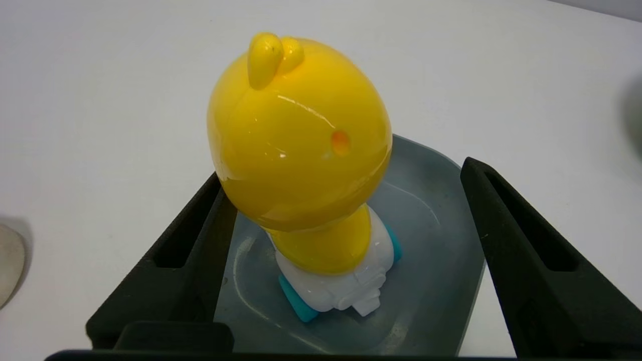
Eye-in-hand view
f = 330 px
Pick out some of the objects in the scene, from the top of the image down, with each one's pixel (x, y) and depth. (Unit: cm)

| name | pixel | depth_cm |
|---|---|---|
| beige round object | [12, 247] | 18.2 |
| gray plate | [427, 299] | 15.9 |

